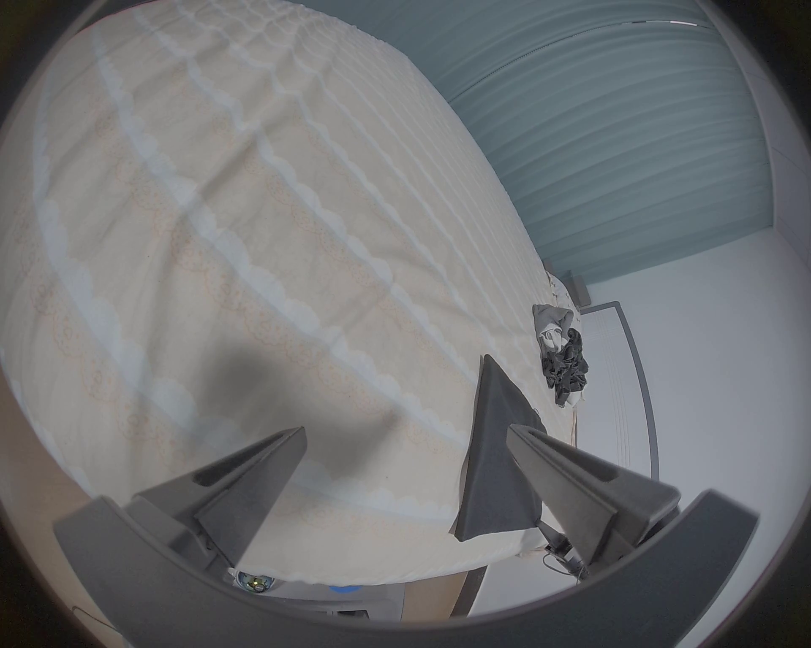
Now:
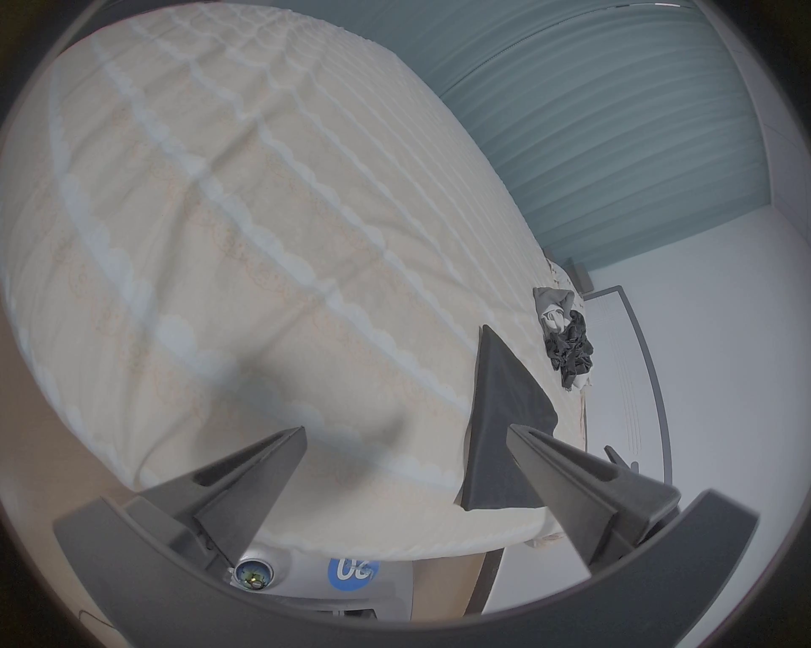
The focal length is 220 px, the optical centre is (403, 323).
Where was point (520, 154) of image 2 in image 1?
[525, 165]
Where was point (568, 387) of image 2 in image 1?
[561, 404]
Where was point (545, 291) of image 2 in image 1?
[544, 308]
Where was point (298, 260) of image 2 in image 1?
[300, 306]
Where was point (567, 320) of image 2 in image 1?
[564, 340]
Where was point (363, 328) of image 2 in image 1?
[368, 376]
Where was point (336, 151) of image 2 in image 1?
[342, 169]
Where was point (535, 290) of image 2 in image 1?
[534, 307]
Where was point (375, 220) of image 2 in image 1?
[382, 250]
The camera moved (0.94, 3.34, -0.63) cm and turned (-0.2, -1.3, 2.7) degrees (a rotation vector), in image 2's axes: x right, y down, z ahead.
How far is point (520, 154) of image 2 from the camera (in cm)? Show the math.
In image 1: (525, 165)
Lens distortion: too large to triangulate
Depth by eye ≈ 108.0 cm
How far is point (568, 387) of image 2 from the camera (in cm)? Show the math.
In image 1: (561, 404)
Lens distortion: too large to triangulate
Depth by eye ≈ 65.3 cm
